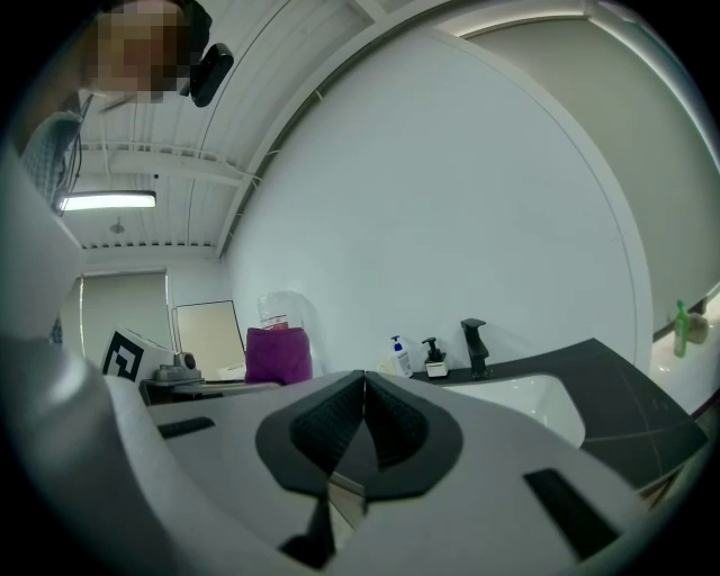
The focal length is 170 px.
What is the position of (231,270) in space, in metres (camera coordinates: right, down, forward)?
(-2.064, -0.270, 2.287)

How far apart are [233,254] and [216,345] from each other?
1.38 m

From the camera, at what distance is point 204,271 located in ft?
7.41

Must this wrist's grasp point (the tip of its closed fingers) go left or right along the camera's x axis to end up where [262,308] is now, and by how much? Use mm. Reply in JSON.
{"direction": "left", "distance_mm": 602}

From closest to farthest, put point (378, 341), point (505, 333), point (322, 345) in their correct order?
point (505, 333), point (378, 341), point (322, 345)

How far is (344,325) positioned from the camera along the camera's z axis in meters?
0.88

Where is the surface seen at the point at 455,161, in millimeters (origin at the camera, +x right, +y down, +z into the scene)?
(345, -469, 499)

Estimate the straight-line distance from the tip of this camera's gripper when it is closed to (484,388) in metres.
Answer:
0.55

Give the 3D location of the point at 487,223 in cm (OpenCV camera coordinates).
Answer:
(41.5, -21.3, 46.8)

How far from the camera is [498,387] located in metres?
0.38

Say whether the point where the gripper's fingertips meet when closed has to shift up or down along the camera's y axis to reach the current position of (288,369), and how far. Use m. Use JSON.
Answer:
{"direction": "down", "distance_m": 0.024}

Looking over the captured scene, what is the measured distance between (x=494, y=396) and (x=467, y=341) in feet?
0.64

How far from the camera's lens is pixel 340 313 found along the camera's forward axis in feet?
2.92

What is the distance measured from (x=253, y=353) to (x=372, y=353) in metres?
0.70

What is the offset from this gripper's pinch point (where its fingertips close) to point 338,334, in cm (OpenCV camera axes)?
(-12.6, 20.7, 80.7)

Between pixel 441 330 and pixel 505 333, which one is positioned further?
pixel 441 330

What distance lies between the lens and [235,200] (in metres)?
1.63

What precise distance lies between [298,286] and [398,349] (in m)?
0.78

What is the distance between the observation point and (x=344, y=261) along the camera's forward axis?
2.782 ft

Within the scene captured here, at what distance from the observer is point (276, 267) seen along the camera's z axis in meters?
1.30

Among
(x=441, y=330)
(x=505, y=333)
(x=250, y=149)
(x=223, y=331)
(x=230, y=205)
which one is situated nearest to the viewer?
(x=505, y=333)

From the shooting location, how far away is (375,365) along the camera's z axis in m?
0.78

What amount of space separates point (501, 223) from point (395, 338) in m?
0.56

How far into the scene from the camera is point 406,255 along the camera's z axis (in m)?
0.65

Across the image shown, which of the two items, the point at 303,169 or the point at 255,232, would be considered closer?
the point at 303,169

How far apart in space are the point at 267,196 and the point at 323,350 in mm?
1485
